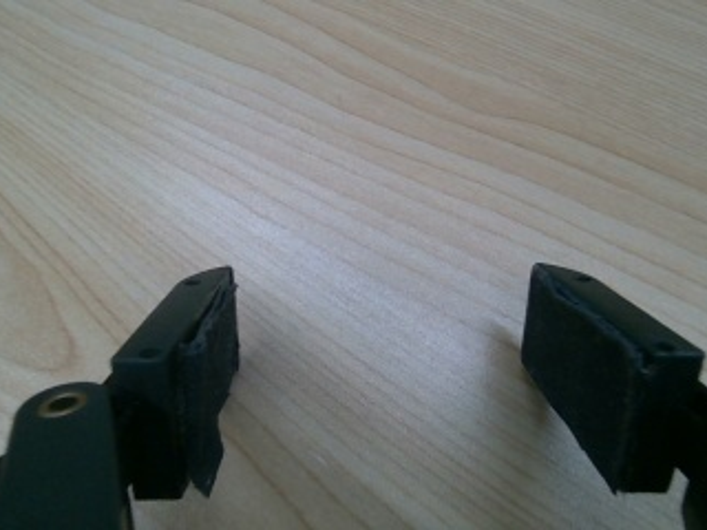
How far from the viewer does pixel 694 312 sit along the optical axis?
112 millimetres

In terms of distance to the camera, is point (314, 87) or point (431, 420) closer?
point (431, 420)

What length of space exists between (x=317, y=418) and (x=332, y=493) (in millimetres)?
15

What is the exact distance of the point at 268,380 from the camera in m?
0.105

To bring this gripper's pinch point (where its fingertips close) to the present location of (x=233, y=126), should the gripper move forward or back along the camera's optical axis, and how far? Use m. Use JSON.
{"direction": "forward", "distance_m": 0.029}

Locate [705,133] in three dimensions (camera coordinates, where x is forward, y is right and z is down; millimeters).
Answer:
(140, 102, -38)

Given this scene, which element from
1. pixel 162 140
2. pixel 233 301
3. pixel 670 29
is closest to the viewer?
pixel 233 301

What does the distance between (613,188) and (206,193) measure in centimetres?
11.0

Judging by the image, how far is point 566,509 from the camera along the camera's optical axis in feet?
0.308

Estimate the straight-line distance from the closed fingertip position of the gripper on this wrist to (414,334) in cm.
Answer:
1.2

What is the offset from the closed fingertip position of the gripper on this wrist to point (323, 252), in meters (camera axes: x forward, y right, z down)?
(0.008, -0.013, -0.009)

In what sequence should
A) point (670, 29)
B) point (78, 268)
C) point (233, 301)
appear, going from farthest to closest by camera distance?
point (670, 29) → point (78, 268) → point (233, 301)

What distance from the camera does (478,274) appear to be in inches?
4.62

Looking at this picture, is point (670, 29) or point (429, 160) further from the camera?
point (670, 29)

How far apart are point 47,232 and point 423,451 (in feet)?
0.354

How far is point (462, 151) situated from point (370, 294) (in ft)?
0.171

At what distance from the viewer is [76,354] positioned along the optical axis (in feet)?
0.353

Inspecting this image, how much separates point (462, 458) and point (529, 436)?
0.049 ft

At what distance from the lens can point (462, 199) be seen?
5.04 inches

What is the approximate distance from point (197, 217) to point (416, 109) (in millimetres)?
72

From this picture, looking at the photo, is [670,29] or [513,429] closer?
[513,429]

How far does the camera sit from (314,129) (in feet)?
0.461

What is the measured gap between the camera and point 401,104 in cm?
14.6

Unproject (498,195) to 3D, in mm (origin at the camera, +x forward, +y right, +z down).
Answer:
(129, 38, -19)

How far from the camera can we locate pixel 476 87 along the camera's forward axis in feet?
0.491

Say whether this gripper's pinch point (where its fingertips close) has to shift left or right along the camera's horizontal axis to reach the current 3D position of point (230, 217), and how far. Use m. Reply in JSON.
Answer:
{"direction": "left", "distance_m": 0.038}

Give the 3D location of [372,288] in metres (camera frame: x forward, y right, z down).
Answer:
(0.116, 0.004, 0.006)
